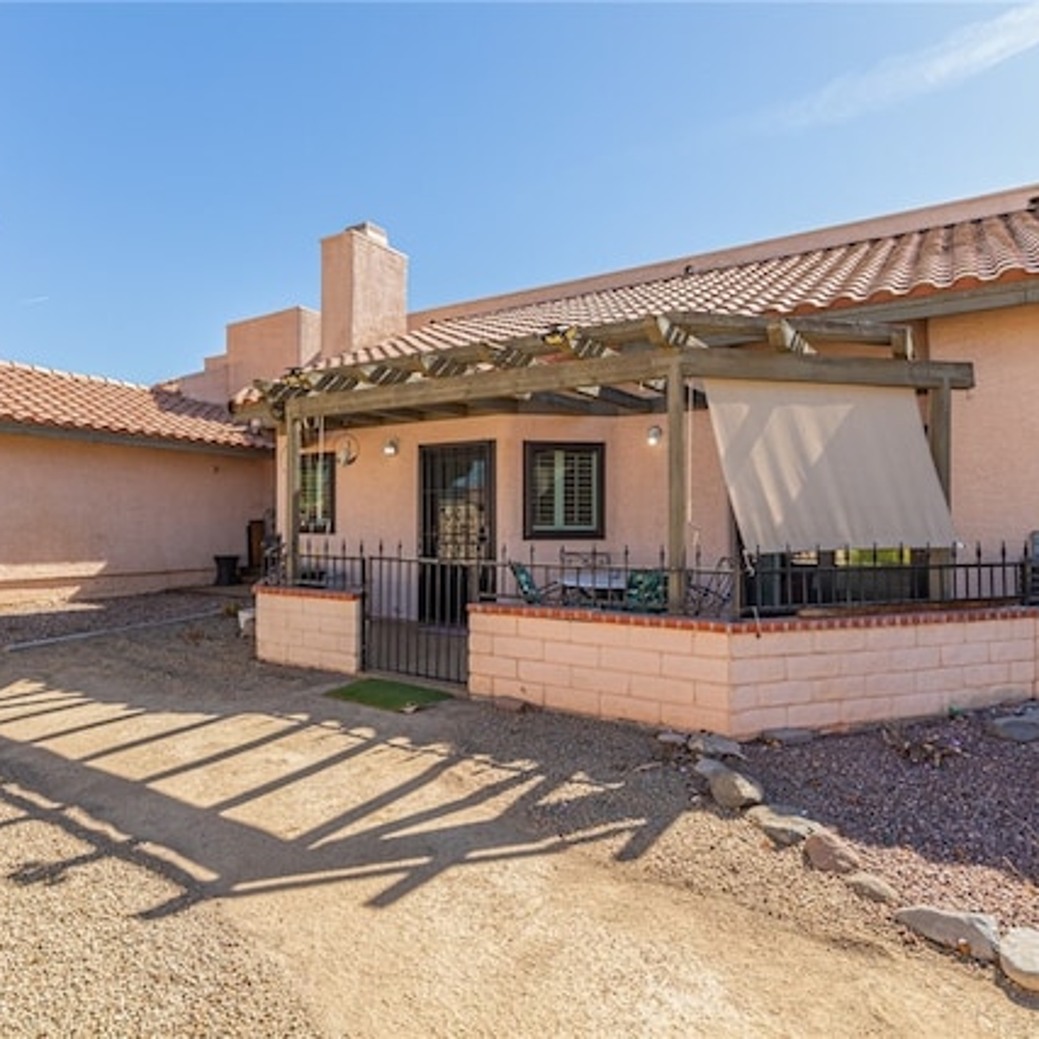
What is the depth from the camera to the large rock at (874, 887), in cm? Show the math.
Edges: (844, 877), (899, 900)
Actual size across the view: about 31.0 cm
Apparent size = sqrt((899 - 844)^2 + (900 - 877)^2) = 60 px
Focal length: about 720 px
Depth = focal length * actual size / apparent size = 720 * 31.0 / 60 = 372.0 cm
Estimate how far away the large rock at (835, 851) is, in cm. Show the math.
Edges: (806, 836), (857, 870)
Actual size across the view: about 35.0 cm
Apparent size = sqrt((857 - 806)^2 + (870 - 836)^2) = 61 px
Depth = focal length * actual size / apparent size = 720 * 35.0 / 61 = 413.1 cm
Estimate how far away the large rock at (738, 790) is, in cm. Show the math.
Edges: (708, 789), (762, 789)
Actual size across the view: about 36.4 cm
Apparent size = 762 - 708 = 54 px
Depth = focal length * actual size / apparent size = 720 * 36.4 / 54 = 485.3 cm
